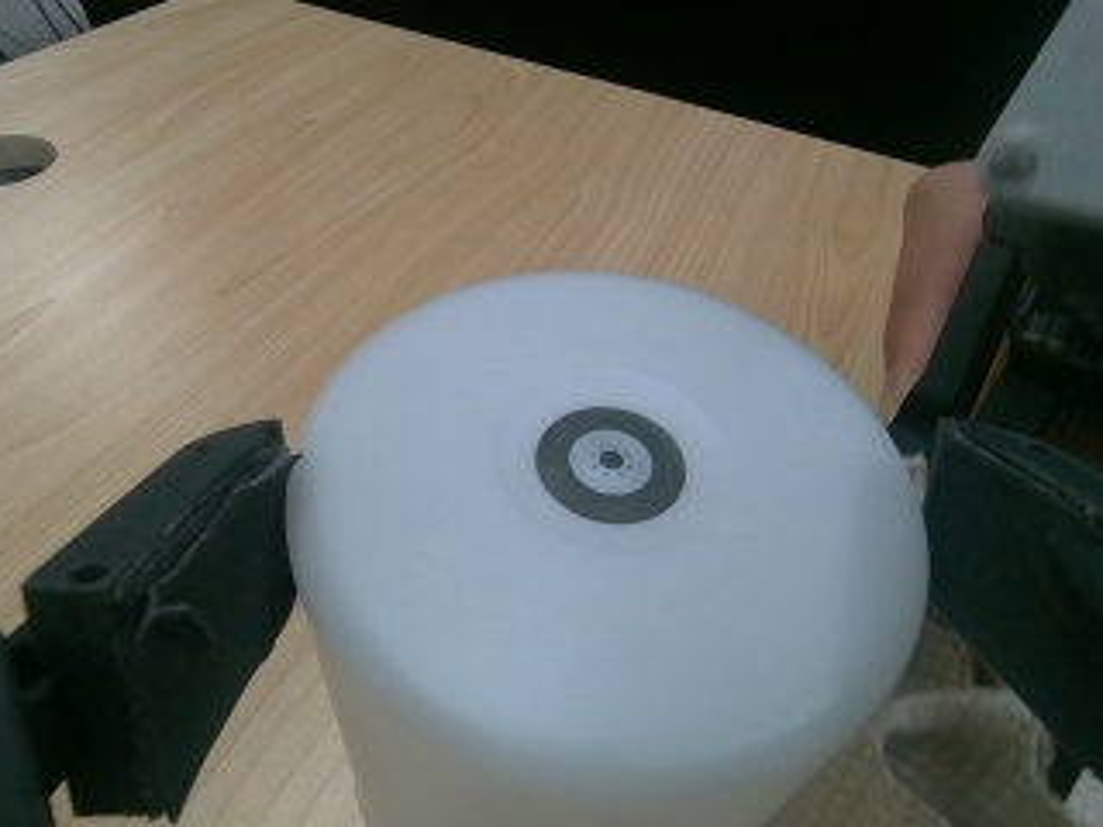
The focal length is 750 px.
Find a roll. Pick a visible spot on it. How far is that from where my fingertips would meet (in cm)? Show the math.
Where the fingertips would meet: at (588, 463), depth ~ 11.4 cm
Roll: at (601, 504), depth ~ 8.0 cm
Ahead = object depth - fingertip depth = 8.0 - 11.4 = -3.4 cm
Right of the fingertips ~ -0.1 cm
Down from the fingertips ~ 0.2 cm
Total distance = sqrt(ahead**2 + right**2 + down**2) = sqrt((-3.4)**2 + (-0.1)**2 + 0.2**2) = 3.4 cm
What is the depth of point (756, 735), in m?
0.07
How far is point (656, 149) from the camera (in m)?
0.41
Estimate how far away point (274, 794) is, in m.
0.18
